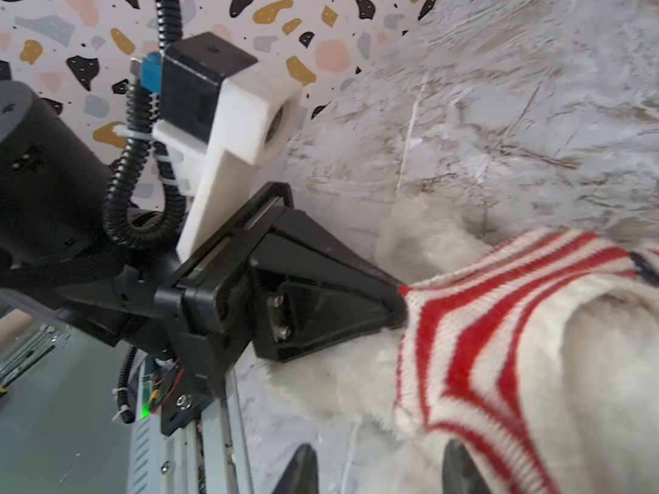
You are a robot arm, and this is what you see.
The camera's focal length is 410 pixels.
How far do the arm's fingertips sit from the striped knit? In inches, please. No need to be exact. Leave out the unit.
3

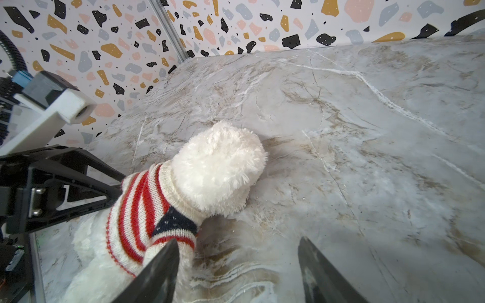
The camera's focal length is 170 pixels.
How far do the arm's fingertips sit from the striped sweater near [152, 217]? In inches, please. No need to be exact. Leave out the unit.
5

